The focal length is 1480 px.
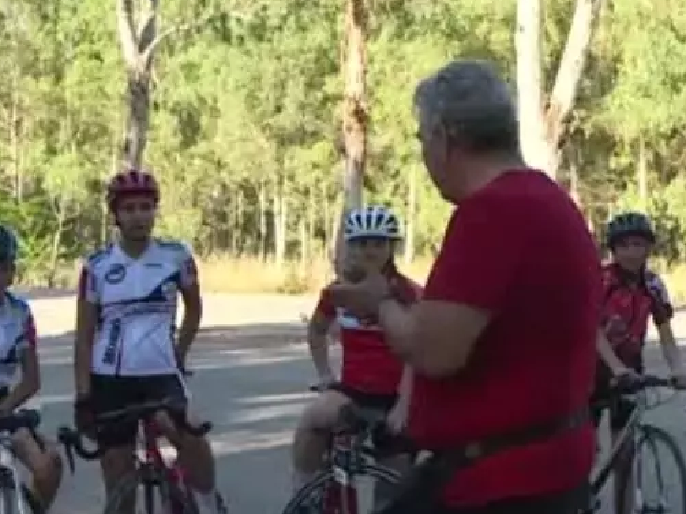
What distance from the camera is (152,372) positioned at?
6621 millimetres

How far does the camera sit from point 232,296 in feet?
124

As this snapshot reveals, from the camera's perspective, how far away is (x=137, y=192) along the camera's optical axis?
660cm

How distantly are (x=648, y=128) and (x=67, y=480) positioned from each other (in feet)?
131

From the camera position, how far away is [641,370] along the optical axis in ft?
25.3

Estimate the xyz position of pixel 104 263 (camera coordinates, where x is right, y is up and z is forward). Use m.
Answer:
(-1.07, -0.03, 6.70)

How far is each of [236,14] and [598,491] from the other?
20971 millimetres

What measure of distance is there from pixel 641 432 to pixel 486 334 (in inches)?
160

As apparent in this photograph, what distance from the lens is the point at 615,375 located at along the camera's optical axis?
7.07 meters

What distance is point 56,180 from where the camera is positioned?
6117 centimetres

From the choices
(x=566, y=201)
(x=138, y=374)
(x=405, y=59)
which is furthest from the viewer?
(x=405, y=59)

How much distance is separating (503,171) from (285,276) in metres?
36.6

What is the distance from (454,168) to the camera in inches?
148

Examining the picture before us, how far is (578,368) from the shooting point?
375 cm

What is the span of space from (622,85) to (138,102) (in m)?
26.2

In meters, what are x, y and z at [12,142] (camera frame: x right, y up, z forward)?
(-14.67, 5.07, 67.10)

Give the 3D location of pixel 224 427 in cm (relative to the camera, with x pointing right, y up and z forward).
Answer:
(-103, -149, 1294)

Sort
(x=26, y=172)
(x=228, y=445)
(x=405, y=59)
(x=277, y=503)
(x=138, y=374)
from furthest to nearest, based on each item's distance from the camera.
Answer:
(x=26, y=172) → (x=405, y=59) → (x=228, y=445) → (x=277, y=503) → (x=138, y=374)

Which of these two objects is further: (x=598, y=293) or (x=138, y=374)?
(x=138, y=374)

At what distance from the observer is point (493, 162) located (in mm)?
3742

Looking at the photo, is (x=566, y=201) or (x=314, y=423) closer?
(x=566, y=201)

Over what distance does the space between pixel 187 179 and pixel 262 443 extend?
54.6 m

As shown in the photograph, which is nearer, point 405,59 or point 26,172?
point 405,59
